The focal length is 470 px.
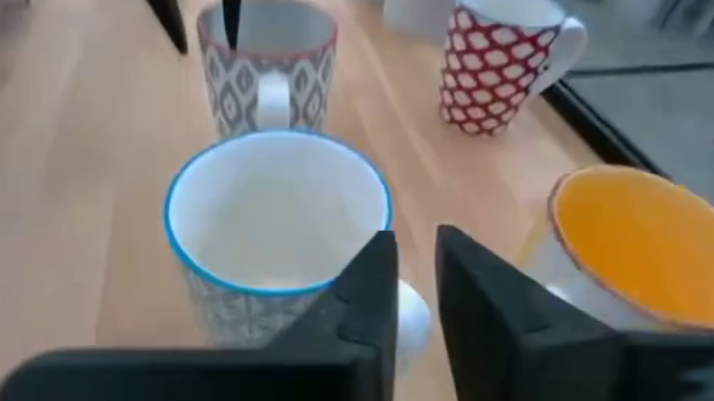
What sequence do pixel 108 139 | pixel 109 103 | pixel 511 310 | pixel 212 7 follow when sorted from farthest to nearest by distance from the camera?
pixel 109 103 > pixel 108 139 > pixel 212 7 > pixel 511 310

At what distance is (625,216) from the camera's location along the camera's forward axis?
0.728ft

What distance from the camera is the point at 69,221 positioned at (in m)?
0.285

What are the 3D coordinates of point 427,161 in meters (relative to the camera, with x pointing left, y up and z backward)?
(-0.056, 0.031, -0.366)

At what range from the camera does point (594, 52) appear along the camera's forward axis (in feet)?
8.029

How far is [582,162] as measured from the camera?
385 millimetres

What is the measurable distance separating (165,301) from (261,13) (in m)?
0.183

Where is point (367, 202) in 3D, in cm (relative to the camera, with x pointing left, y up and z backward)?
(-0.4, -0.1, -18.5)

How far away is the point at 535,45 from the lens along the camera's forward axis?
0.326 metres

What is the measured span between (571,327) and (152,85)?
0.405 meters

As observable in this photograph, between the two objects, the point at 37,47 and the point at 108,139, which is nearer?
the point at 108,139

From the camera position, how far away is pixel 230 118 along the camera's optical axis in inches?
11.32

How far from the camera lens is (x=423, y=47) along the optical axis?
49.9 cm

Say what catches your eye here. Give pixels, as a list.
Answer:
- blue-rimmed patterned mug (280, 231)

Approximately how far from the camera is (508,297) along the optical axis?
72 mm

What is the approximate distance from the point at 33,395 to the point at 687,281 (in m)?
0.247

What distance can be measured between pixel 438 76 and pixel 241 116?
24.3 centimetres

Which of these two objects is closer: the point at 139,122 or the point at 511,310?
the point at 511,310
